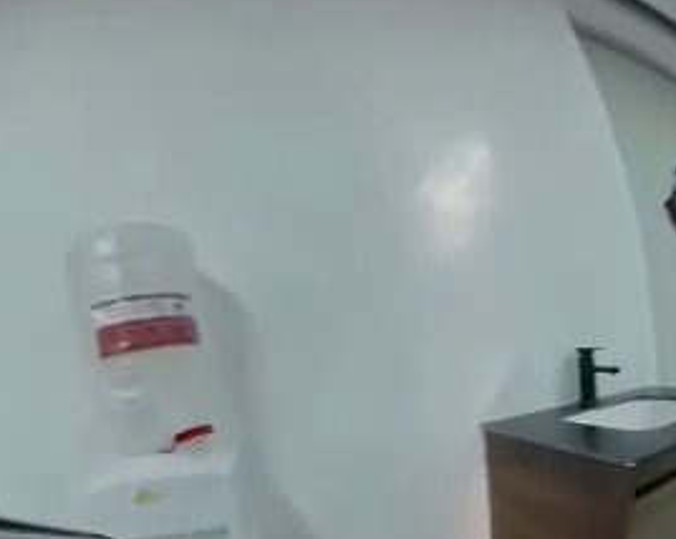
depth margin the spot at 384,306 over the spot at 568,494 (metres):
0.327
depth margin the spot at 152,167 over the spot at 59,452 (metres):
0.210
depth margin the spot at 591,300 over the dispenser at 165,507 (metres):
0.649
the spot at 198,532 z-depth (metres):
0.505
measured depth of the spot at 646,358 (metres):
1.179
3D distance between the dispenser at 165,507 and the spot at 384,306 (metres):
0.674
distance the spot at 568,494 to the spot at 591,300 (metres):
0.712
